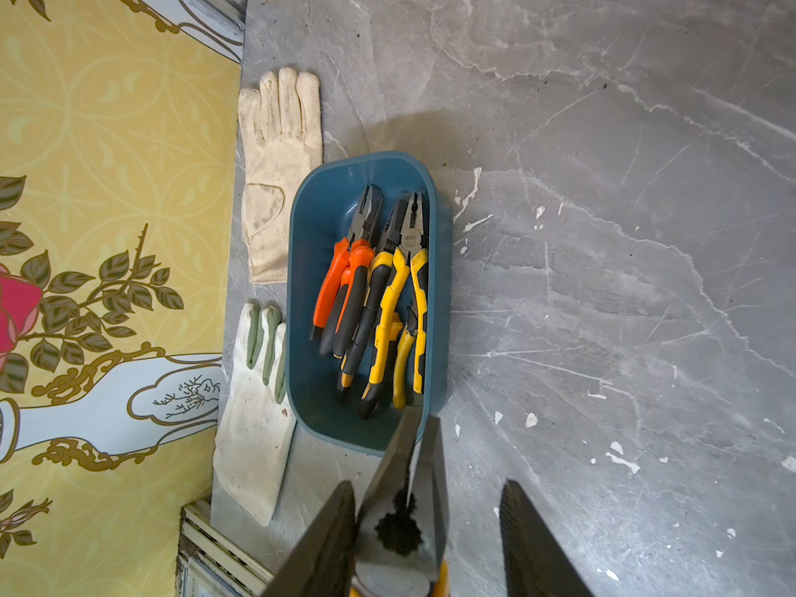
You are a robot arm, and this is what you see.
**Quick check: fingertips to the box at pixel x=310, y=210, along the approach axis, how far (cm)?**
around 27.7cm

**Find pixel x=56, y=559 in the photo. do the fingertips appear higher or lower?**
higher

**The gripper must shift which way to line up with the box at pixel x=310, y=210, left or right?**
left

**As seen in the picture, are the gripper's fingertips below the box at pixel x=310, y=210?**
yes

